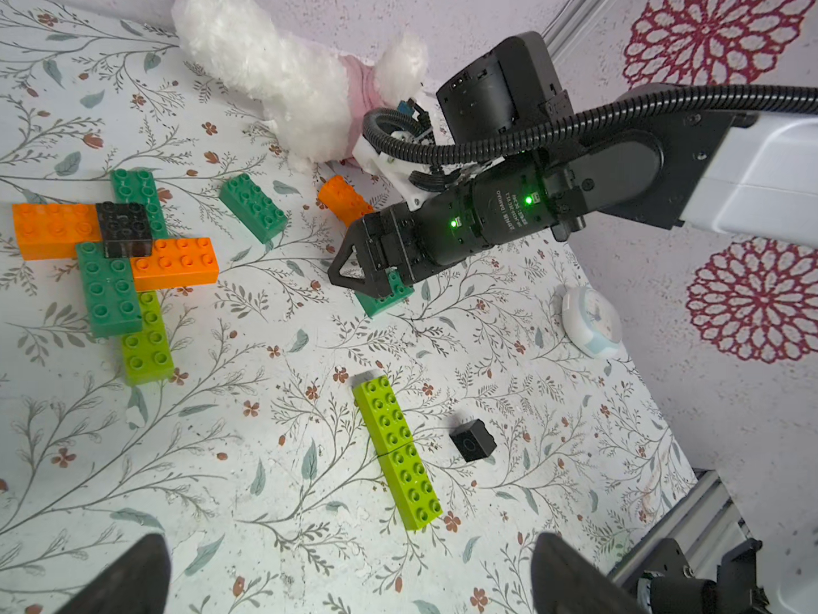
In a NumPy image array indexed as img[row, col] with row 0 at the top, is the row index of the plush toy located at <316, 88> larger than that of the black square located at <123, 218>?
a: yes b: no
b
Suppose wrapping paper unrolled sideways across the frame reached the plush toy located at <316, 88> first and the black square located at <123, 218> second. Which edge, left or right, did it start at?
a: left b: right
b
If the plush toy located at <316, 88> and the black square located at <123, 218> swapped places, on which side of the black square located at <123, 218> would the plush toy located at <316, 88> then be in the image, right or left?
a: left b: right
a
